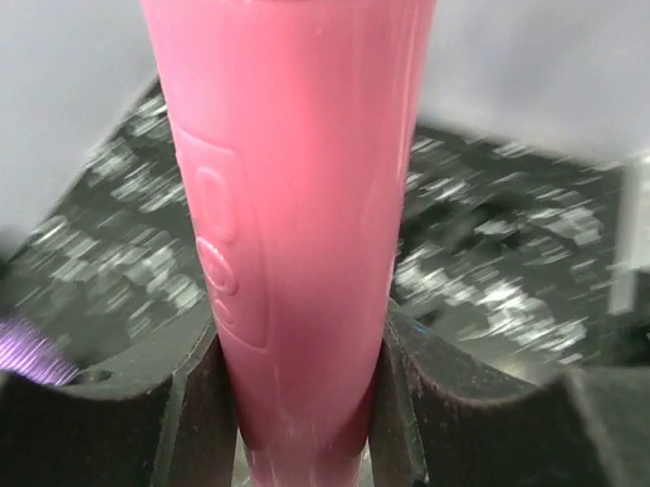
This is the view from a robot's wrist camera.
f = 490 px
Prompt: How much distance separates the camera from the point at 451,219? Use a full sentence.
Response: The distance between the lens and the point at 451,219 is 65.8 cm.

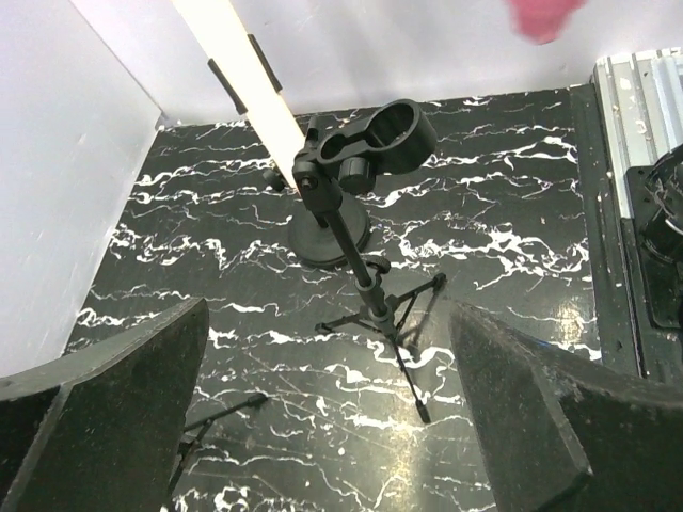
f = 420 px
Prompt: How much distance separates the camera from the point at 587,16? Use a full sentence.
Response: The distance between the lens and the point at 587,16 is 52.9 cm.

